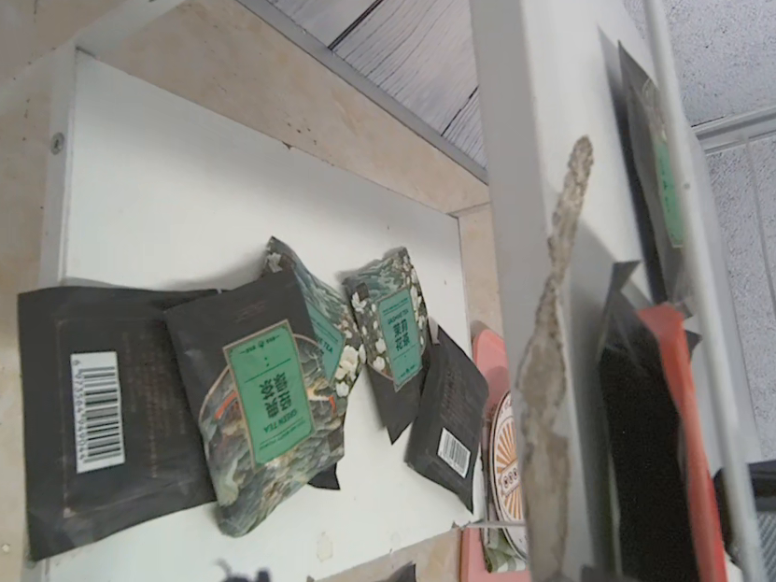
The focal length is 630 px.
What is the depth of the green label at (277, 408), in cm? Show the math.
Physical span ≈ 4.9 cm
Edge pixels: (256, 333), (289, 450)
Span in pixels = sqrt((289 - 256)^2 + (450 - 333)^2) = 122 px
Distance = focal length * physical span / span in pixels = 630 * 4.9 / 122 = 25.3 cm
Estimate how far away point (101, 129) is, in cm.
23.2
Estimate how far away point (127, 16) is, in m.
0.218
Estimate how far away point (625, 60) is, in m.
0.192
